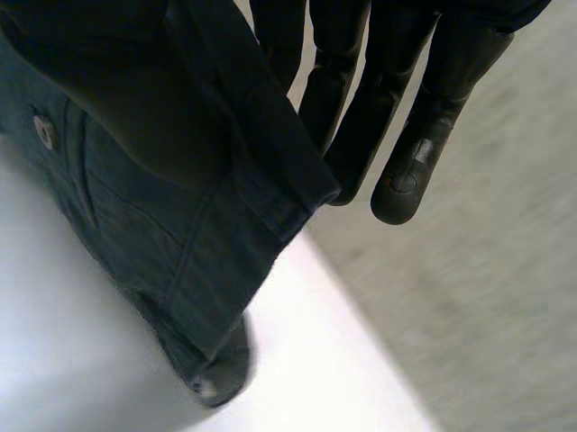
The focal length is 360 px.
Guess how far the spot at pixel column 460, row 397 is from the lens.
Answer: 65.9 centimeters.
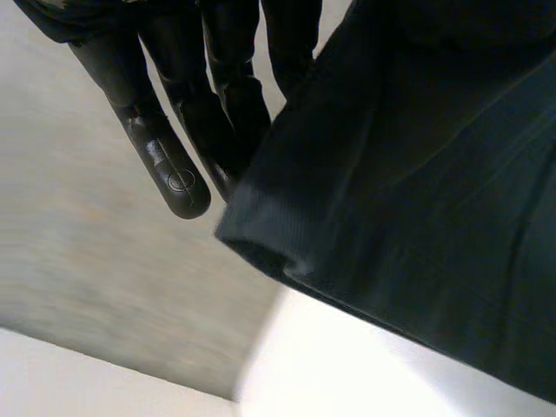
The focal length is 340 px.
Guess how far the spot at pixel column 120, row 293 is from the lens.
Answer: 69.9 centimeters.
